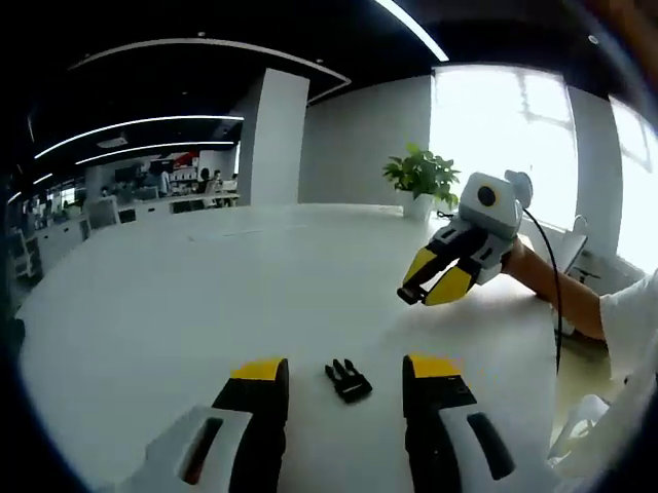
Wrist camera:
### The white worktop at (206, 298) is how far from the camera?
It's roughly 18.9cm from the lens.

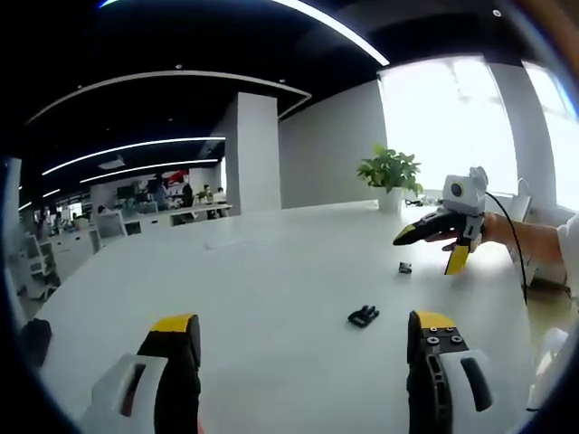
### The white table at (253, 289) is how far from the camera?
It's roughly 23.0cm from the lens.

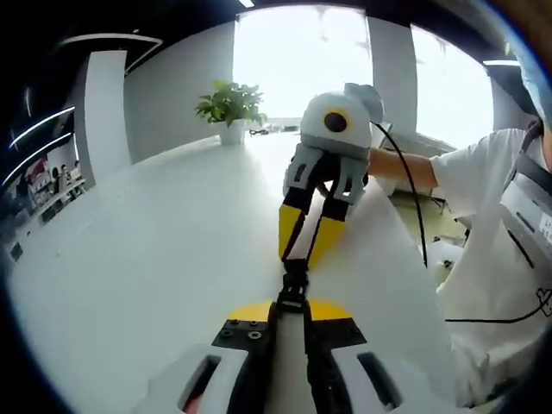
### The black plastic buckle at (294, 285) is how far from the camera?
It's roughly 13.1cm from the lens.

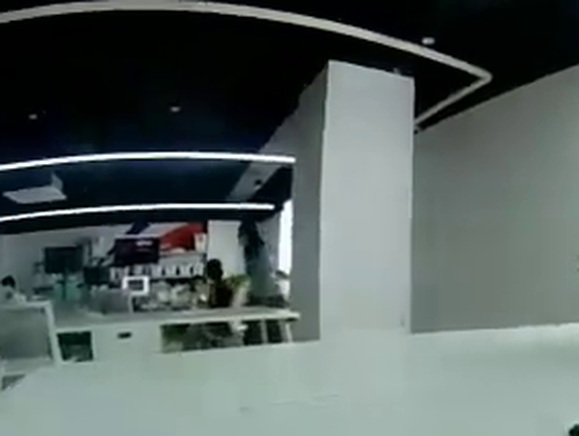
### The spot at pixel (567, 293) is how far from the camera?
It's roughly 236.4cm from the lens.

